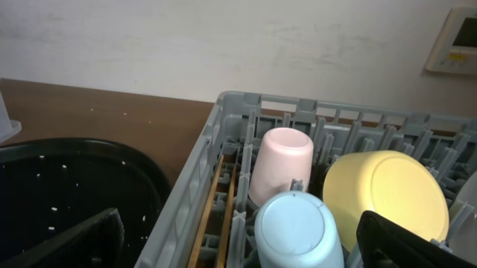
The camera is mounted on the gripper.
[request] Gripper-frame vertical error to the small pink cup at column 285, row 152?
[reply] Down: 0.054 m.
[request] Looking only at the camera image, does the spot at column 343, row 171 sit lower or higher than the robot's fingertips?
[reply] Higher.
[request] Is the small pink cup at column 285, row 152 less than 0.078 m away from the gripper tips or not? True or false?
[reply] False.
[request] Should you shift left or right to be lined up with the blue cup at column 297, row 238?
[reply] Right.
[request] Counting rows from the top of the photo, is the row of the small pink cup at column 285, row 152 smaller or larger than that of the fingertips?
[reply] Smaller.
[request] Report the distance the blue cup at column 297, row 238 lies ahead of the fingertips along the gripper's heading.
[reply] 0.055 m.
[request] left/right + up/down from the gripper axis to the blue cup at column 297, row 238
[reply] Right: 0.043 m, then down: 0.070 m.
